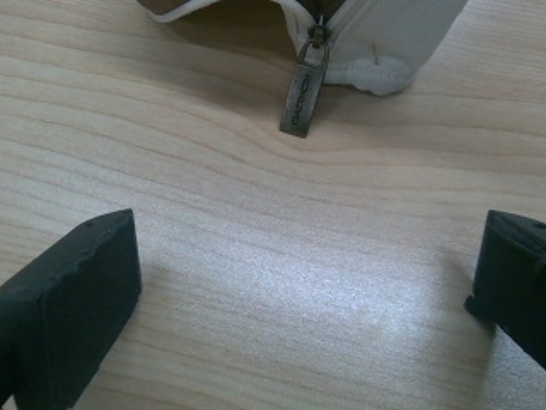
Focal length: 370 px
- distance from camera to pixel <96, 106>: 12.9 cm.
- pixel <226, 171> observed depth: 11.7 cm.
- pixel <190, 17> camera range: 14.8 cm.
